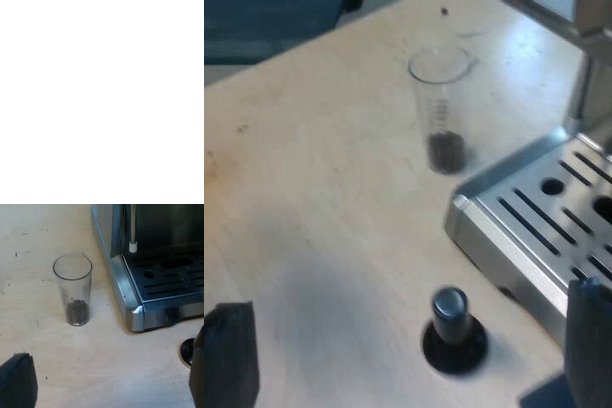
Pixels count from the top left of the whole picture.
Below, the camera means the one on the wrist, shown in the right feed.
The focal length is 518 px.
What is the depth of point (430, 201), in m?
0.49
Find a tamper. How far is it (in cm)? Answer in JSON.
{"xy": [452, 327], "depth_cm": 35.1}
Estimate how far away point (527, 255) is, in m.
0.38
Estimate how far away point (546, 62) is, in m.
0.60
